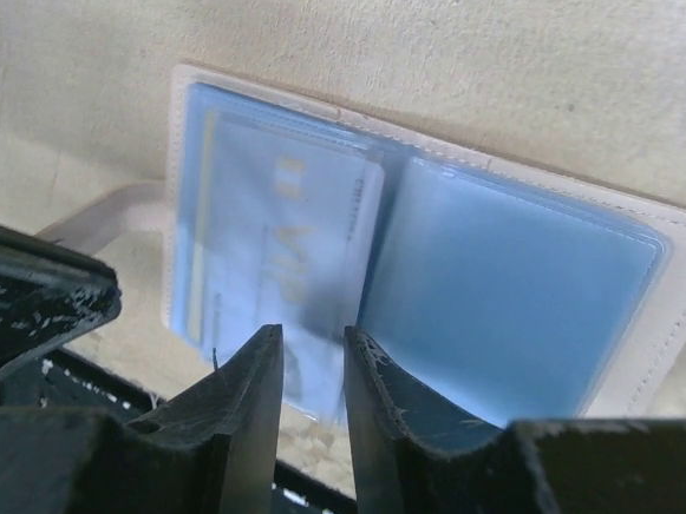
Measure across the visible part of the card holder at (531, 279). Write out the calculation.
Physical size ≈ 15.6 cm
Edges: (175, 217), (671, 363)
Apparent size = sqrt((671 - 175)^2 + (363 - 217)^2) = 517 px
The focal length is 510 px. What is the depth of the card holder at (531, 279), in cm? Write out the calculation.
Distance = focal length * physical size / apparent size = 510 * 15.6 / 517 = 15.4 cm
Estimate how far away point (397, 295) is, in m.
0.157
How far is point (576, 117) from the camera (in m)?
0.122
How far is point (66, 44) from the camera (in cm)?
17.6
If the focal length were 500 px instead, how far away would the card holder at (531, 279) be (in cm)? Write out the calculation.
Distance = focal length * physical size / apparent size = 500 * 15.6 / 517 = 15.1 cm
